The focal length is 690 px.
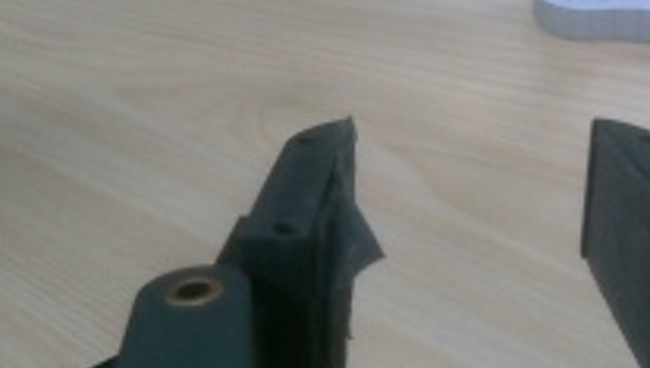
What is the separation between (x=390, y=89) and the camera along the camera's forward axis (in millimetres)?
294

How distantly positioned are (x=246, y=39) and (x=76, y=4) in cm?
15.2

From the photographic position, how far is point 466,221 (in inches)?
8.91

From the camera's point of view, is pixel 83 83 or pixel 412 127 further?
pixel 83 83

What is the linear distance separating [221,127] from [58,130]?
0.286 ft

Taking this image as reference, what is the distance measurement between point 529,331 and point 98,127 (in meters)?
0.226

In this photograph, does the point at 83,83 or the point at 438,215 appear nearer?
the point at 438,215

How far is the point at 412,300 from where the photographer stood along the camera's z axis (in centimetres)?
20.9

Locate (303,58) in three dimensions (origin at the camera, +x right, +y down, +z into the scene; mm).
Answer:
(-10, -62, 333)

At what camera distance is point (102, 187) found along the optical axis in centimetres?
29.5

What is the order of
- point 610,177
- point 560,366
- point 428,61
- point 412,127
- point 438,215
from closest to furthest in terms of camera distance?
point 610,177 → point 560,366 → point 438,215 → point 412,127 → point 428,61

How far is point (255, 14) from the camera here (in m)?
0.381

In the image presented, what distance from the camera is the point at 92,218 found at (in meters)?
0.281

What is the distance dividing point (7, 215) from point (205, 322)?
258 millimetres

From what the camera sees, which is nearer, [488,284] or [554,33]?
[488,284]

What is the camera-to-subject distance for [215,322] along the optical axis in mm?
67

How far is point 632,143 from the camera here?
0.290 feet

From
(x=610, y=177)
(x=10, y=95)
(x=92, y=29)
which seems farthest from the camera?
(x=92, y=29)

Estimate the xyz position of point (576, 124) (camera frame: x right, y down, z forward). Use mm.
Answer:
(94, -22, 246)

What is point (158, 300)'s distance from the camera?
0.231 feet

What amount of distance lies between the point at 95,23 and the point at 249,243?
1.259 feet

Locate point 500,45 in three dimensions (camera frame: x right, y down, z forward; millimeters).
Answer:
(80, -62, 298)

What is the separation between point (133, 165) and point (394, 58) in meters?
0.123
